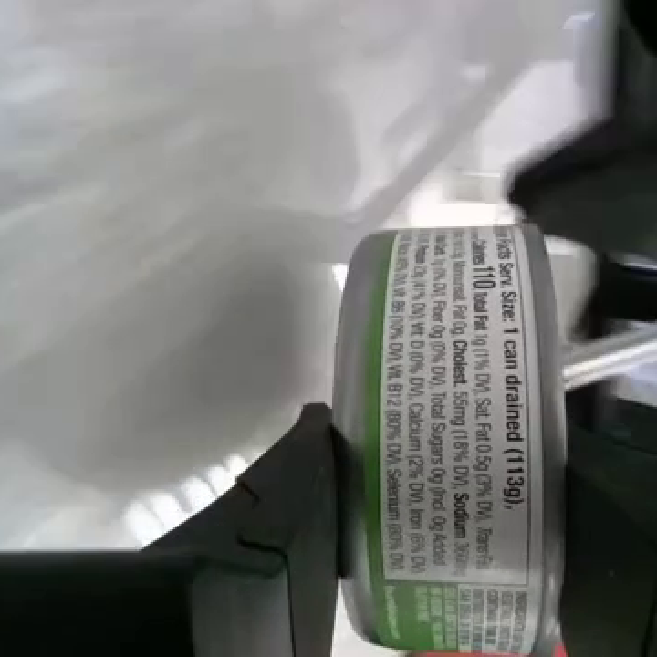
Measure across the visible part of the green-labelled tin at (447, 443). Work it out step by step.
Real size ≈ 3.1 cm
Opposite edges: (343, 447), (563, 439)
Size in pixels = √((563 − 343)² + (447 − 439)²) = 220 px
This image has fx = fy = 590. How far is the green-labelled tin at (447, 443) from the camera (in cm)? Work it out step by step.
Depth = focal length × real size / size in pixels = 590 × 3.1 / 220 = 8.3 cm
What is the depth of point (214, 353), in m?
0.129
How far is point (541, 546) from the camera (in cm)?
8.0
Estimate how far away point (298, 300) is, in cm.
15.2
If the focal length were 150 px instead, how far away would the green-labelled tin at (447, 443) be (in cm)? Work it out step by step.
Depth = focal length × real size / size in pixels = 150 × 3.1 / 220 = 2.1 cm
